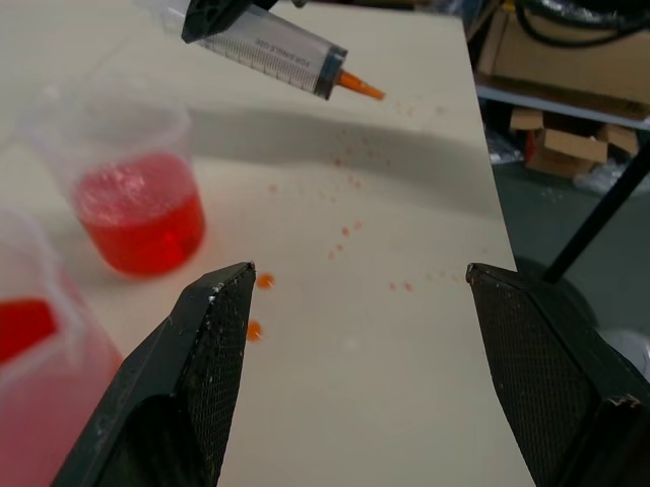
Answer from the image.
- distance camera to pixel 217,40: 26.2 cm
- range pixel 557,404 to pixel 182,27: 28.5 cm
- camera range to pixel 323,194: 29.6 cm
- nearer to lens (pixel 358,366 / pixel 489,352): pixel 489,352
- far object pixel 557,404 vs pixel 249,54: pixel 249,54
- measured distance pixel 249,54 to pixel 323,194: 10.8 cm
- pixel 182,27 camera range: 25.6 cm
